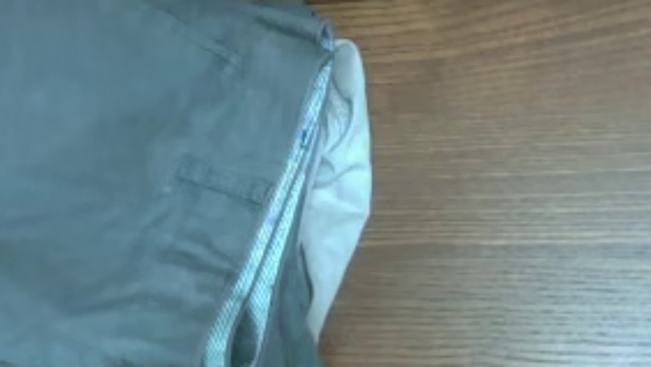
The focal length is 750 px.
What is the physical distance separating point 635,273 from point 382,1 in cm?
22.9

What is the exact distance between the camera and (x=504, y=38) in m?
0.476

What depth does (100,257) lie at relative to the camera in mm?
366

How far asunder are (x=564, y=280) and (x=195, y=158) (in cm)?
21.7

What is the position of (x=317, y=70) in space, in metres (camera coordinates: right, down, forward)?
(-0.005, -0.058, 0.385)

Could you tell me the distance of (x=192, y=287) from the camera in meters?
0.351

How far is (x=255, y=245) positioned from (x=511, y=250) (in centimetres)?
15.9

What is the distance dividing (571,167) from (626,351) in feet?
0.352

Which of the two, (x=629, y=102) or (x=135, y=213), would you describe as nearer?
(x=135, y=213)

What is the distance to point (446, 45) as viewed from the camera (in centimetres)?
48.2

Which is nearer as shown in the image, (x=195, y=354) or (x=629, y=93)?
(x=195, y=354)

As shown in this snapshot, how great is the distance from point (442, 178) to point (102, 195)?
200 mm

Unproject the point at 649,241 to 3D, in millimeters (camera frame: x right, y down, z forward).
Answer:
(180, 32, 428)

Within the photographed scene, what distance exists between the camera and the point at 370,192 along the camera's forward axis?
455 millimetres

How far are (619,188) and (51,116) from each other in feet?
1.055

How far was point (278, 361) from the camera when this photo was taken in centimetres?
39.0

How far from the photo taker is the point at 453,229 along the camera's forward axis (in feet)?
1.471

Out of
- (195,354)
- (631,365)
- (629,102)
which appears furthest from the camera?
(629,102)

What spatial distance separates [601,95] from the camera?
0.455 m

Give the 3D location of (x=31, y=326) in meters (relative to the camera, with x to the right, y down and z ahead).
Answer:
(-0.143, 0.069, 0.356)

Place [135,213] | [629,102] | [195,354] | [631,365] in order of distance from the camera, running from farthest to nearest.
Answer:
[629,102]
[631,365]
[135,213]
[195,354]

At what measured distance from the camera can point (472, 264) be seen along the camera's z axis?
17.37 inches

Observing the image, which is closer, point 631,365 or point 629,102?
point 631,365
